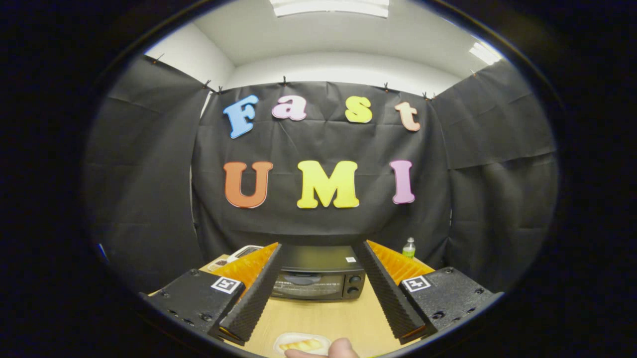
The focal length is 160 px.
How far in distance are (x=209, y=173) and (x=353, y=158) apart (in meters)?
0.96

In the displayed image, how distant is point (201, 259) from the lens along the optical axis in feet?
2.33

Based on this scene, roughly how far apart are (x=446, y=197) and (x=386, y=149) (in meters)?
0.62

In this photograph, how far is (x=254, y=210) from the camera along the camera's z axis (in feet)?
2.89

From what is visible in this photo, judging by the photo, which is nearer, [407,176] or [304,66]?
[407,176]

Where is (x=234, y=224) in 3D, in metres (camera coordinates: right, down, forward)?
(-0.552, 0.312, 0.855)

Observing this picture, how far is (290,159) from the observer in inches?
37.56

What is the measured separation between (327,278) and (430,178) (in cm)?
97.9

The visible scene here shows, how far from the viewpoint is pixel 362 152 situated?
0.98 metres

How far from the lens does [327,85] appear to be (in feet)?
3.39

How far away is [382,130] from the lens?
1.00 m

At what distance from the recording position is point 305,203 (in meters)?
0.91

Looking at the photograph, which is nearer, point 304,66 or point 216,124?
point 216,124

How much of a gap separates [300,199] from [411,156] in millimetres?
787

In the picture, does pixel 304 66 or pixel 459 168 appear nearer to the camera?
pixel 459 168

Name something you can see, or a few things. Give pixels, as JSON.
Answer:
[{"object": "small clear bottle", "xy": [408, 246]}, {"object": "black toaster oven", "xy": [318, 278]}, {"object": "pale wooden counter", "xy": [323, 318]}, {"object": "small white plate", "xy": [280, 341]}]

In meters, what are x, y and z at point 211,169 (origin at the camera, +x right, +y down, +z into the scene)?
(-0.743, -0.089, 0.877)

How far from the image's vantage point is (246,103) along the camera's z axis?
3.239ft
